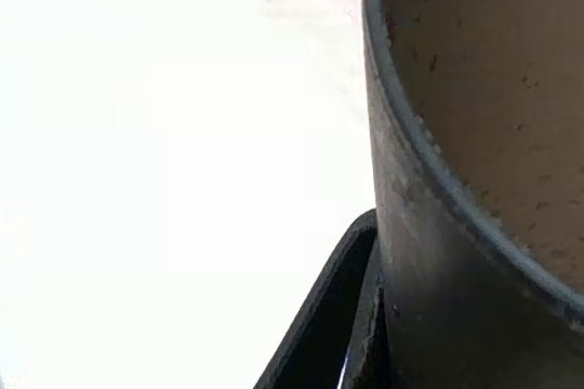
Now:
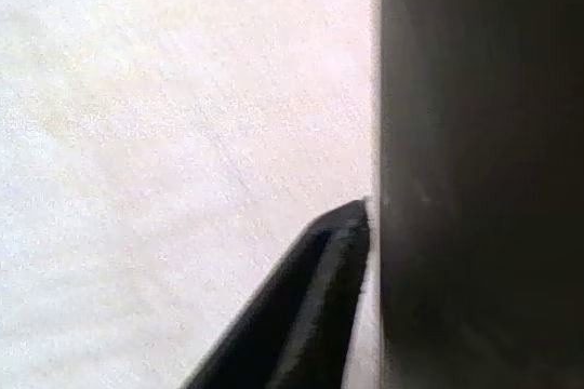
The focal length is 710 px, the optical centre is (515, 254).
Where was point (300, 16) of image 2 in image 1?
[234, 170]
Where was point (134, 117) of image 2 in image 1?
[141, 237]
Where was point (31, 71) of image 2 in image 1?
[84, 215]
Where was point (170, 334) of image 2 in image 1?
[164, 348]
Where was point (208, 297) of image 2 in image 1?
[183, 329]
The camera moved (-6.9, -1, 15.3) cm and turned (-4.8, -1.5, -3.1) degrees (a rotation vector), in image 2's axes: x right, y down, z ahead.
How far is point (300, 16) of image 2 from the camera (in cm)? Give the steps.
In image 1: (234, 170)
Lens distortion: small
With the camera's turn undone = (234, 170) rotated by (4.8, 1.5, 3.1) degrees = (258, 95)
Disparity in y = 95 − 16 = 79 px
Pixels from centre = 95 − 254 = -159 px
Depth = (focal length × move down − pixels from centre × move ahead) ÷ disparity = (710 × (-1) − (-159) × 15.3) ÷ 79 = (-710 − (-2432.7)) ÷ 79 = 1722.7 ÷ 79 = 21.8 cm
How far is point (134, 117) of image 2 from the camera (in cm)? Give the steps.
In image 1: (141, 237)
Lens distortion: small
With the camera's turn undone = (141, 237) rotated by (4.8, 1.5, 3.1) degrees = (165, 158)
Disparity in y = 158 − 117 = 41 px
Pixels from centre = 158 − 254 = -96 px
Depth = (focal length × move down − pixels from centre × move ahead) ÷ disparity = (710 × (-1) − (-96) × 15.3) ÷ 41 = (-710 − (-1468.8)) ÷ 41 = 758.8 ÷ 41 = 18.5 cm
